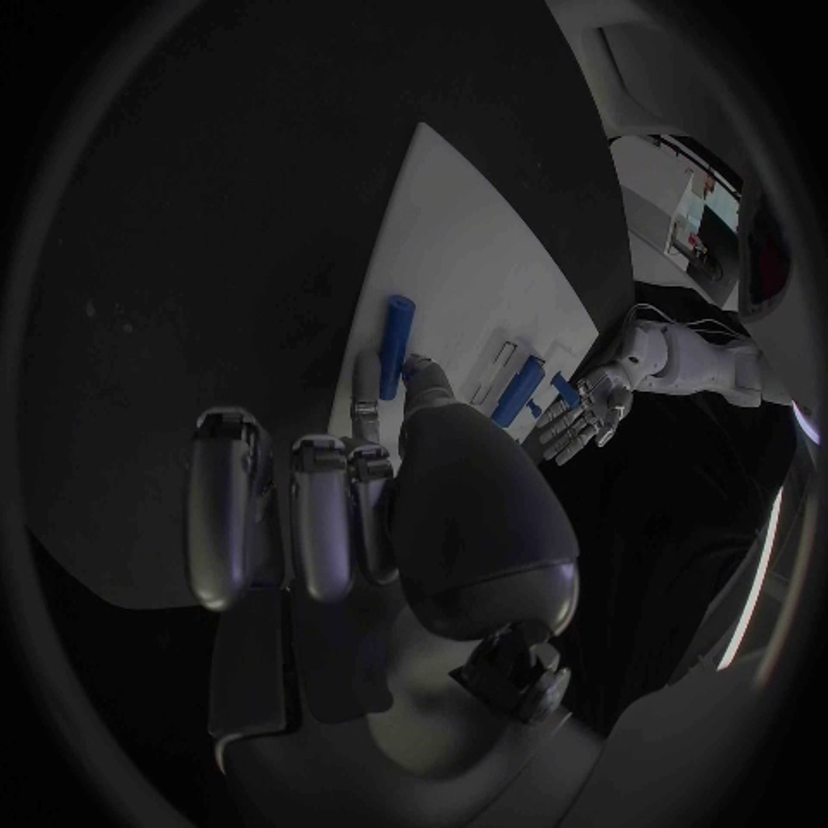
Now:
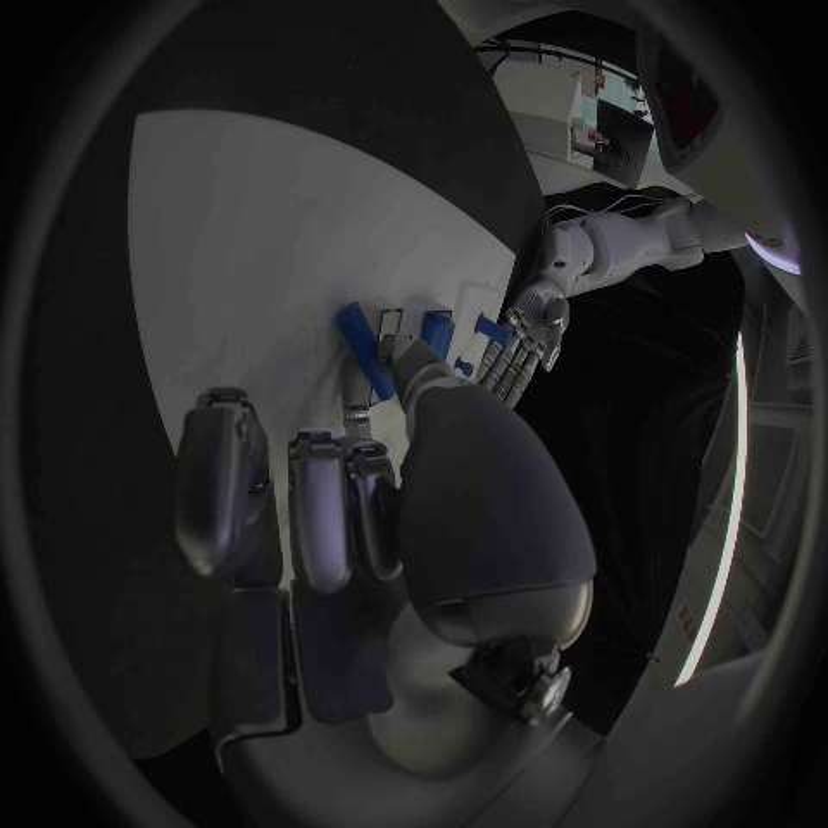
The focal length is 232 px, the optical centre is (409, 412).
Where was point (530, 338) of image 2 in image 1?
[592, 413]
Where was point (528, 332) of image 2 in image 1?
[592, 406]
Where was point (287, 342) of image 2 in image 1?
[443, 330]
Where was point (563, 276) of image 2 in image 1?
[634, 371]
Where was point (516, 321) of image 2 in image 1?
[584, 393]
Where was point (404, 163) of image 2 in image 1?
[548, 240]
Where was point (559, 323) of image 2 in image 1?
[620, 410]
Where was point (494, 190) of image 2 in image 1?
[597, 276]
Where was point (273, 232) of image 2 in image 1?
[465, 253]
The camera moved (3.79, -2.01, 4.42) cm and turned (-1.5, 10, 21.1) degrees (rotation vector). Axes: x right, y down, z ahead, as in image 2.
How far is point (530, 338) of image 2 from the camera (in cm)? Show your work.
Match in image 1: (592, 413)
Lens distortion: too large to triangulate
Estimated depth ~ 33.1 cm
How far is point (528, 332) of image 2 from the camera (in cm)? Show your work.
Match in image 1: (592, 406)
Lens distortion: too large to triangulate
Estimated depth ~ 33.2 cm
